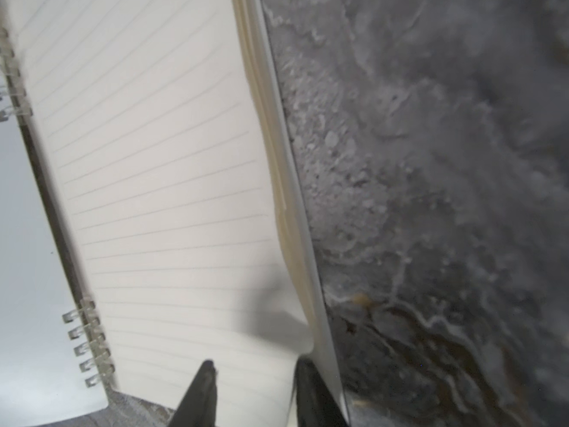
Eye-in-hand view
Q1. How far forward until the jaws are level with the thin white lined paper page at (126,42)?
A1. Around 5.6 centimeters to go.

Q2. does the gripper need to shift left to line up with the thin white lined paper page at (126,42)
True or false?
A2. True.

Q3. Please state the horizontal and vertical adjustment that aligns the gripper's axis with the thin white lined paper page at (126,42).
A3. You'd move 4.9 centimeters to the left and 9.2 centimeters up.

